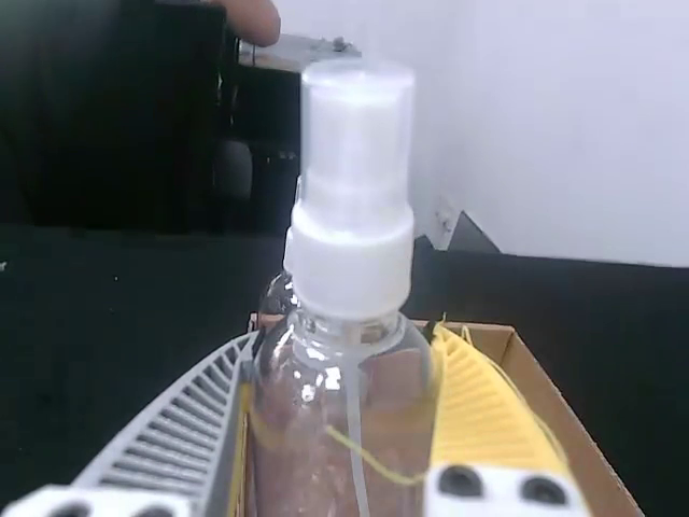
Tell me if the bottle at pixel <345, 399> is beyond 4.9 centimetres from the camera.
Yes.
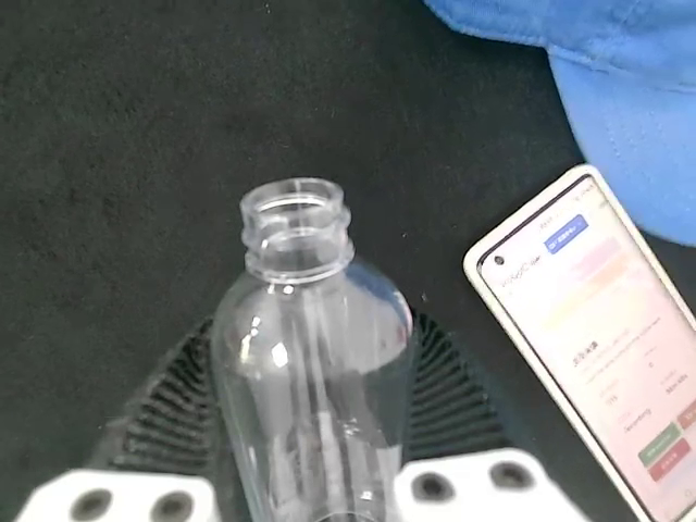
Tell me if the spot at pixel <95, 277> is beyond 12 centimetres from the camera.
Yes.
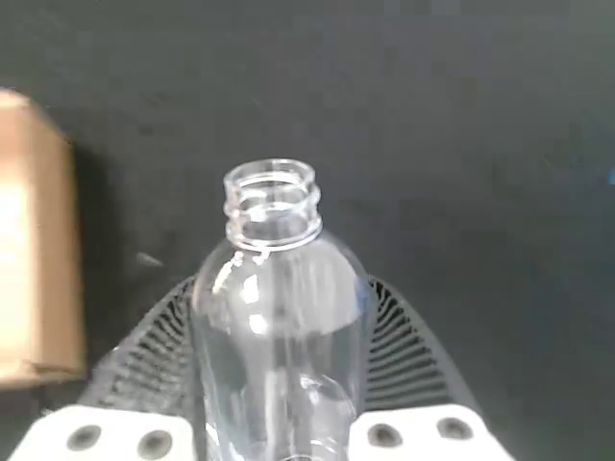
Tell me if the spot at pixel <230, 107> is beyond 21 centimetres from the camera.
Yes.
